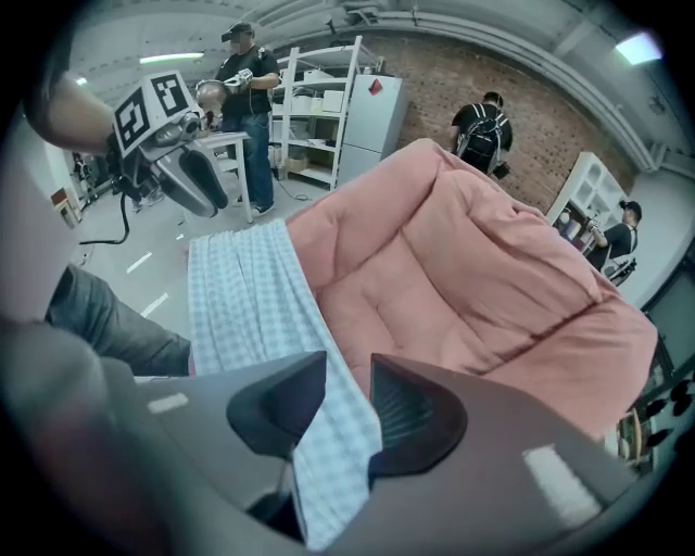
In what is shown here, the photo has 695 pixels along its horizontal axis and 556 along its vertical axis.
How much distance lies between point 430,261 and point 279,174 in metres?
2.668

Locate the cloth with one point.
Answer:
(325, 433)

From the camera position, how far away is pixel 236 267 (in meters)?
0.299

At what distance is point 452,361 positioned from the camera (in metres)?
0.232

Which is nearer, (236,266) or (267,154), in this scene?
(236,266)

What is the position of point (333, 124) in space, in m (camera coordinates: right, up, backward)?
(-0.247, 2.151, -1.883)

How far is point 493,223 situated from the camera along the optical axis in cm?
21.3

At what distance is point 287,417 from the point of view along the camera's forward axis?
0.064 m

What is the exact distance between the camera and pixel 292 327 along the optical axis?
23.9 centimetres

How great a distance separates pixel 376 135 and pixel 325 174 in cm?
99.6

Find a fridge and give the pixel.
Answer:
(375, 114)

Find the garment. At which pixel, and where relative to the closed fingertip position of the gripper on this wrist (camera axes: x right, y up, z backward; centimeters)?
(244,292), offset (-19.3, 1.5, -16.9)

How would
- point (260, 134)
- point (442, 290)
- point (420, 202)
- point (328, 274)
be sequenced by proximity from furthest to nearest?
point (260, 134)
point (328, 274)
point (420, 202)
point (442, 290)

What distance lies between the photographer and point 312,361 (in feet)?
0.290

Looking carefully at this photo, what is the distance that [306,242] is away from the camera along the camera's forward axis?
1.265 ft

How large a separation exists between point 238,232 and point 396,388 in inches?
17.36

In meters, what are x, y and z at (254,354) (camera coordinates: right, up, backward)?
(-0.150, -0.129, -0.218)

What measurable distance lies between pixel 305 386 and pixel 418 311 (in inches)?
11.46

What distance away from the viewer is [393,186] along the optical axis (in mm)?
345

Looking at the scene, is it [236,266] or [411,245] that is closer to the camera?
[236,266]
